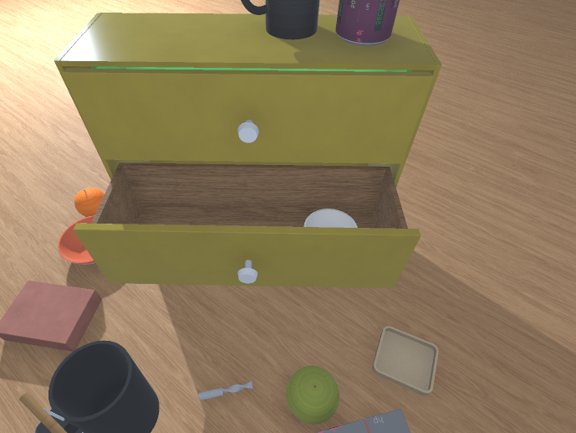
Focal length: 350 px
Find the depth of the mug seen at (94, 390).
349 mm
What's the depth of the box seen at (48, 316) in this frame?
621 mm
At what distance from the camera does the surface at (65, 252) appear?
728 mm
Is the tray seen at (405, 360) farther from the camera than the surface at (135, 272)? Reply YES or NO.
YES
